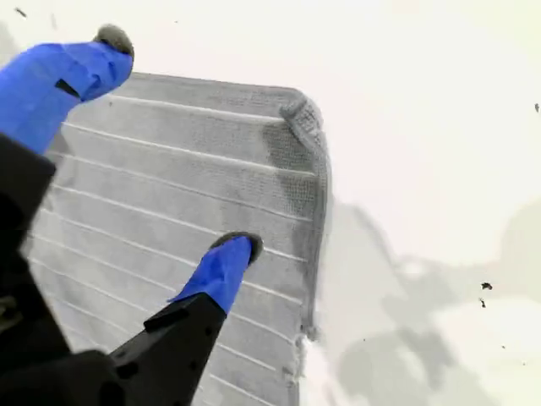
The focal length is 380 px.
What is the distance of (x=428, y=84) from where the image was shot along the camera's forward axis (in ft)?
0.568

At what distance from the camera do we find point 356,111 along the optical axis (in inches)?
7.53

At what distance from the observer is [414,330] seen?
201 mm

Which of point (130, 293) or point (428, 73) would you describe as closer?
point (428, 73)

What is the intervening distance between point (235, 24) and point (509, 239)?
176mm

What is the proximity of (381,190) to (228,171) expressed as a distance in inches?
3.69

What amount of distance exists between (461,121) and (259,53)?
110 mm

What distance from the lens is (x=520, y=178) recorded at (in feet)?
0.534

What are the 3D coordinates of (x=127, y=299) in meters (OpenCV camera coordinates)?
(-0.116, 0.076, 0.304)

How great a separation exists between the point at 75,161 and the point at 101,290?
4.23 inches

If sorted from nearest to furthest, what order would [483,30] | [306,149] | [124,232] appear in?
1. [483,30]
2. [306,149]
3. [124,232]

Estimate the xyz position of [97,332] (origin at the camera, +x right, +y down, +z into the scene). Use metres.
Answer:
(-0.152, 0.112, 0.331)

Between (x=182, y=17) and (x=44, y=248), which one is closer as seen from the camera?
(x=182, y=17)

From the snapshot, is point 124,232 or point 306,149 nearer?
point 306,149

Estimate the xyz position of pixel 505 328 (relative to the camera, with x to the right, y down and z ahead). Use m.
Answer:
(0.109, 0.059, 0.179)

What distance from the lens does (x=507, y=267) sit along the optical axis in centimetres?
17.3

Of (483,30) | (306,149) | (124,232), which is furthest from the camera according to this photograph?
(124,232)

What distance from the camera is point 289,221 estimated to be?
222 mm

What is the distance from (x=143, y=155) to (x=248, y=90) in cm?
9.7

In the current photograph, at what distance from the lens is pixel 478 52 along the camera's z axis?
161mm

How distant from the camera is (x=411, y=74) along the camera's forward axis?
6.92 inches

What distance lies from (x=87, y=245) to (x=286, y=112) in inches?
8.30

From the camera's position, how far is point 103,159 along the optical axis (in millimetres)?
288
